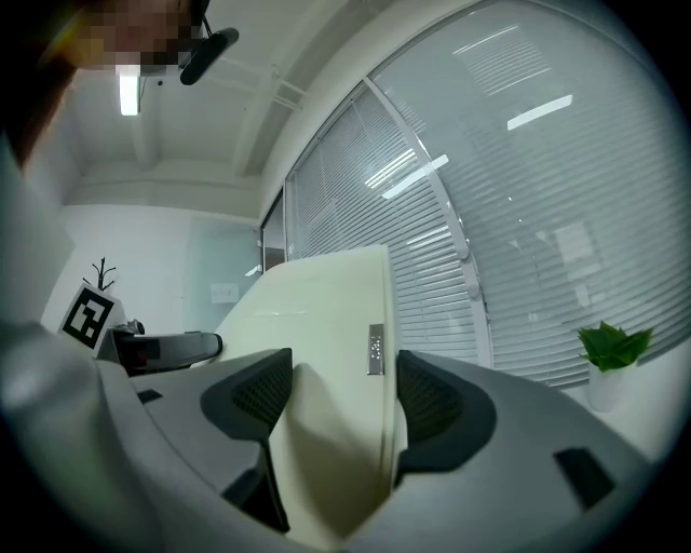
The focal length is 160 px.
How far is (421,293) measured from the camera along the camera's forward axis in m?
0.458

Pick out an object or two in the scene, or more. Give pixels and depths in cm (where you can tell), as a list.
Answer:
- small grey label [374,349]
- board [323,323]: 12.2 cm

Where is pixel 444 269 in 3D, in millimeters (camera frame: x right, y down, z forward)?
(266, -10, 410)

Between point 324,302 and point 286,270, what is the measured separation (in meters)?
0.081

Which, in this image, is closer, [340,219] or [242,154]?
[340,219]

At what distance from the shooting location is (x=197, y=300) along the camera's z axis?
121.8 centimetres

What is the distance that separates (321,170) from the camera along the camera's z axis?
91.8 cm

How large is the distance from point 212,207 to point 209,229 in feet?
1.416

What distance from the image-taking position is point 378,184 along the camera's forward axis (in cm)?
58.8

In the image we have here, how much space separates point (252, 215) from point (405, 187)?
7.106ft

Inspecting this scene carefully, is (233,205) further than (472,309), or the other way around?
(233,205)

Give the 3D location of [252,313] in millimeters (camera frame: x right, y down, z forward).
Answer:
(-93, 40, 144)

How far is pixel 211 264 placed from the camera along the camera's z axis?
140.5cm

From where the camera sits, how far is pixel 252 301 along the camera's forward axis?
0.511ft

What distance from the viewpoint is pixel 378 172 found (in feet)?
1.931

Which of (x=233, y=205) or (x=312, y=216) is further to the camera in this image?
(x=233, y=205)

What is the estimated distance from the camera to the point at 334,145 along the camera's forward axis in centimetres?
83.0

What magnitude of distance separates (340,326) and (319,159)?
1.164 metres
